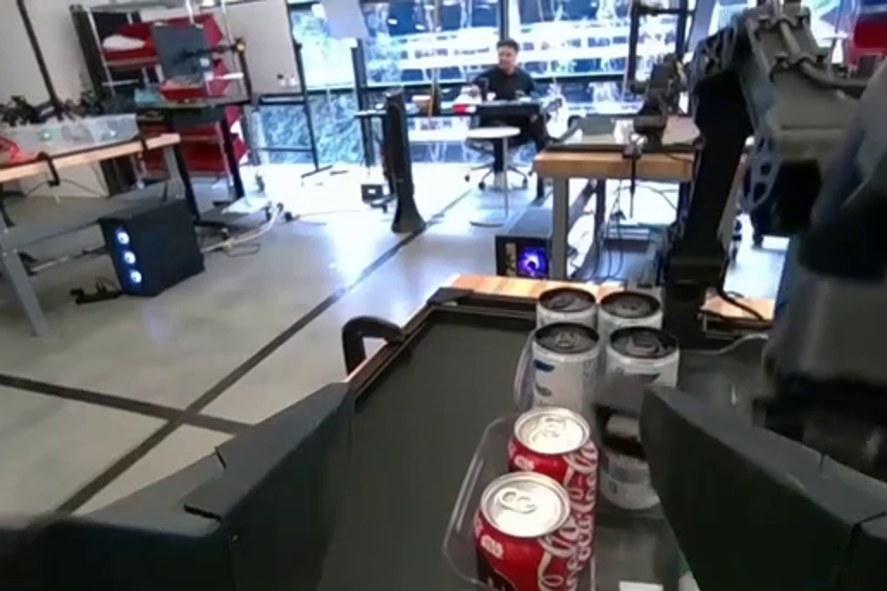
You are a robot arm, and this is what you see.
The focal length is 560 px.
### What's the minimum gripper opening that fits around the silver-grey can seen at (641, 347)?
6 centimeters

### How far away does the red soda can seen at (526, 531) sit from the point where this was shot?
33 centimeters

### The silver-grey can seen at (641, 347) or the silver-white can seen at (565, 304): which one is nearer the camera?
The silver-grey can

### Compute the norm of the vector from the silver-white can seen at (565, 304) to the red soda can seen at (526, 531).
26 centimeters

